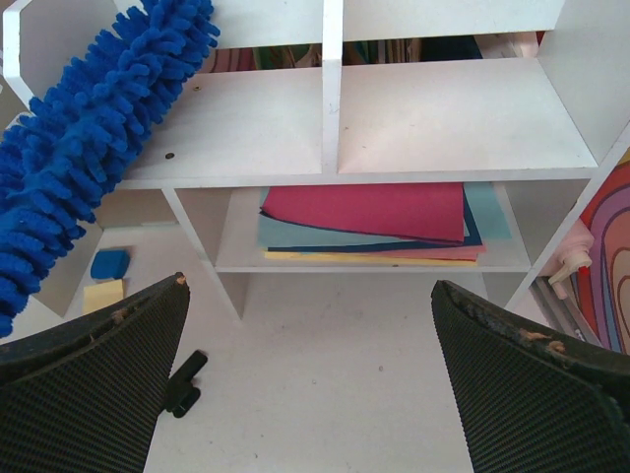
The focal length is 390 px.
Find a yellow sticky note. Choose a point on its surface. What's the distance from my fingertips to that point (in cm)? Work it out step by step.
Where the fingertips would meet: at (309, 286), depth: about 14.9 cm
Yellow sticky note: at (103, 295), depth: about 52.2 cm
Ahead = object depth - fingertip depth = 52.2 - 14.9 = 37.3 cm
Right of the fingertips: about -28.2 cm
Down from the fingertips: about 5.6 cm
Distance = sqrt(ahead^2 + right^2 + down^2) = sqrt(37.3^2 + (-28.2)^2 + 5.6^2) = 47.1 cm
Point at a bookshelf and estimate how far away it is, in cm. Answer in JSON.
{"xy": [536, 127], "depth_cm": 29.9}
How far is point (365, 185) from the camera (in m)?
0.424
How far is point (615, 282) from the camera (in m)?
0.444
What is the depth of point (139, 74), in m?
0.253
